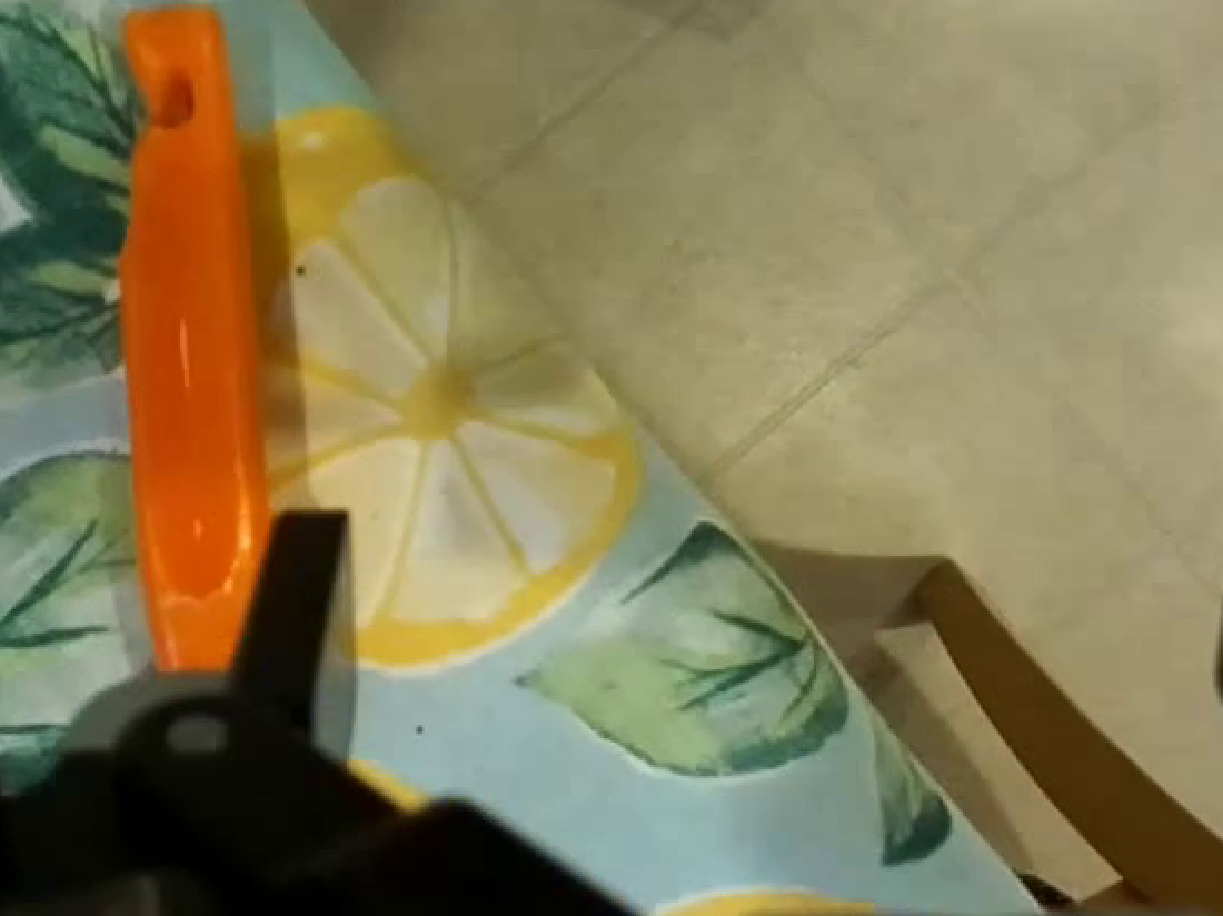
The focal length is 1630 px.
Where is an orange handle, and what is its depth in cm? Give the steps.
Location: (190, 259)
Opposite edges: (124, 342), (257, 333)
Span in the image = sqrt((257 - 124)^2 + (342 - 333)^2) = 133 px
Physical span ≈ 1.7 cm
Distance = focal length * physical span / span in the image = 1630 * 1.7 / 133 = 20.8 cm
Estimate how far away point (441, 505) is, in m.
0.224
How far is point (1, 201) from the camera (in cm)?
21.4
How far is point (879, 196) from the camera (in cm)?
100.2
